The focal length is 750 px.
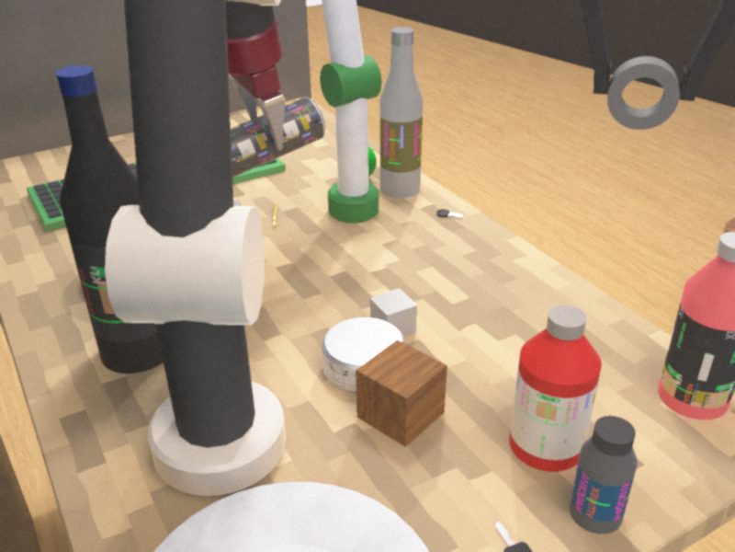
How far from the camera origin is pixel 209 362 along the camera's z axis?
587 millimetres

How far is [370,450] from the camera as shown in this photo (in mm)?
678

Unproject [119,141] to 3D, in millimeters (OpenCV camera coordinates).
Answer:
(-420, -228, 1278)

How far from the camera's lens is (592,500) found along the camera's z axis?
1.916 feet

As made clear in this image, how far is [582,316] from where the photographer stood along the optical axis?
1.979 feet

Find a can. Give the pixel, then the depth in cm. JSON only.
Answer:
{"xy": [355, 348], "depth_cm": 74.5}

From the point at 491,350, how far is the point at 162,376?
0.341m

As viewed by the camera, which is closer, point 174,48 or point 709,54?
point 174,48

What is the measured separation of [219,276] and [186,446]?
0.184 meters

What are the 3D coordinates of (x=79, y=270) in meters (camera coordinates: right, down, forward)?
(-0.274, -0.006, 0.716)

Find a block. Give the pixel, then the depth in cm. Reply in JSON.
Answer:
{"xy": [395, 310], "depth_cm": 79.5}

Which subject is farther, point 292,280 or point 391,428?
point 292,280

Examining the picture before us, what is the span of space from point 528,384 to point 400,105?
516 mm

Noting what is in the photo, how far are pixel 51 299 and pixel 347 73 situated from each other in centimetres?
44.4

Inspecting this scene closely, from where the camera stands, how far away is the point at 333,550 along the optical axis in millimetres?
584

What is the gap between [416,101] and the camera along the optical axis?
1.022 metres

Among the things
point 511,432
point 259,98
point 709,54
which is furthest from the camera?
point 259,98

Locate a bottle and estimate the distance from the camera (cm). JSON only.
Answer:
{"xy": [555, 393], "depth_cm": 60.7}

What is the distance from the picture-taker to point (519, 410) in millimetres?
644

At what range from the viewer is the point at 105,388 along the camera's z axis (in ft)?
2.466
